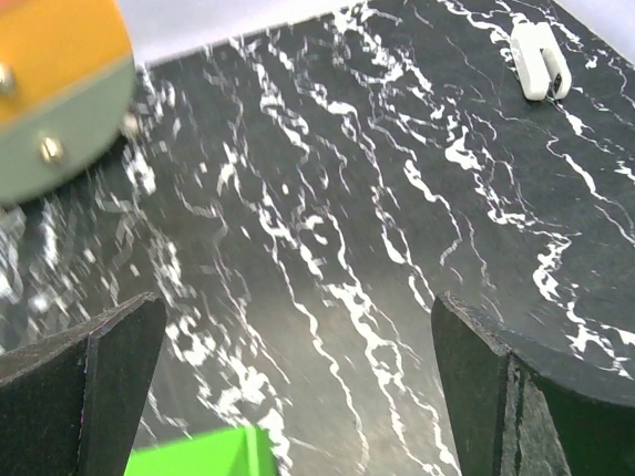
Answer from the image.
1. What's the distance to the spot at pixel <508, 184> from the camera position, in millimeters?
Somewhere near 445 millimeters.
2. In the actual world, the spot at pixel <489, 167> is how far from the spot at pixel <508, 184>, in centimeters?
Looks like 2.5 centimeters.
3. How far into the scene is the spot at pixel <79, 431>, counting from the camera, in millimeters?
Roughly 95 millimeters.
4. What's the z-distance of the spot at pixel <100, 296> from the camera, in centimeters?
Looks like 41.0 centimeters.
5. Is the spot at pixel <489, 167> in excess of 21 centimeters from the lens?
Yes
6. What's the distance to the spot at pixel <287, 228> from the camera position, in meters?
Somewhere near 0.436 meters.
